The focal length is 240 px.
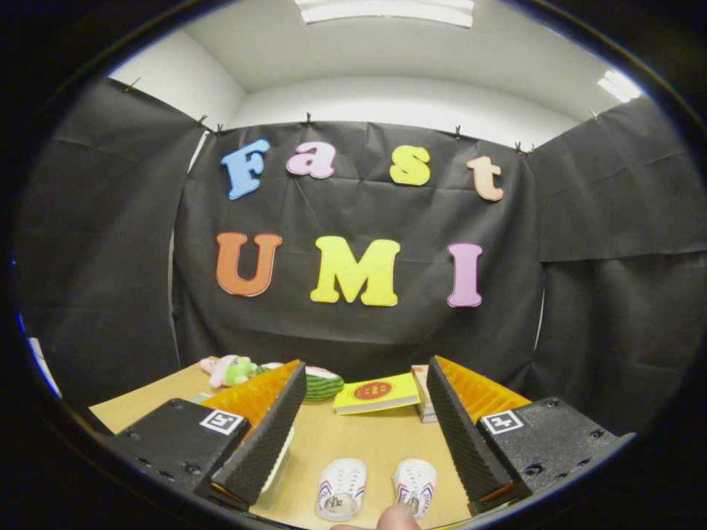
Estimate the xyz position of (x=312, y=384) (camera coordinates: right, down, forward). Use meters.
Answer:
(-0.132, 0.420, 0.653)

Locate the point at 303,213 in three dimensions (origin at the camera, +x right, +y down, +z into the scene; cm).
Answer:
(-23.1, -27.6, 108.0)

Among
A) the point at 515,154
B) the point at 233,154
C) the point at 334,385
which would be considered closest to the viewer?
the point at 334,385

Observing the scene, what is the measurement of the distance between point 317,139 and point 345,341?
1.200m

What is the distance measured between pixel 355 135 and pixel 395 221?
63.4 centimetres

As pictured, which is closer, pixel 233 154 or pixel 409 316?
pixel 409 316

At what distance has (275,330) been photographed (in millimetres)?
954

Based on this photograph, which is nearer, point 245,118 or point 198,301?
point 198,301

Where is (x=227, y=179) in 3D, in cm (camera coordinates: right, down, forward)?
(-73.2, -56.8, 118.5)

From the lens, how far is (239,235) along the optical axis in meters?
1.069

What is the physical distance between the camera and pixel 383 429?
1.737 feet

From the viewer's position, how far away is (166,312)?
3.070 feet

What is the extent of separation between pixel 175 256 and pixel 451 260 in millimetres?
1394

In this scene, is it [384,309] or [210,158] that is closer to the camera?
[384,309]

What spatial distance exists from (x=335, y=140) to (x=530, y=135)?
1.326m

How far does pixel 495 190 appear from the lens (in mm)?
1011

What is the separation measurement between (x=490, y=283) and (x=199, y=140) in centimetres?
199.1

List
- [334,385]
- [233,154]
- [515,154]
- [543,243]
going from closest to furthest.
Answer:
[334,385]
[543,243]
[515,154]
[233,154]

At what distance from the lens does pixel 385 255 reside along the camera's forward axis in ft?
3.326

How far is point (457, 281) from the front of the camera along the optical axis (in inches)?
37.98

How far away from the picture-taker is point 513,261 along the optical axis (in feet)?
3.092

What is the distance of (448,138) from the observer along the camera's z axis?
110.7 cm

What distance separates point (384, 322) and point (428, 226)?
515mm
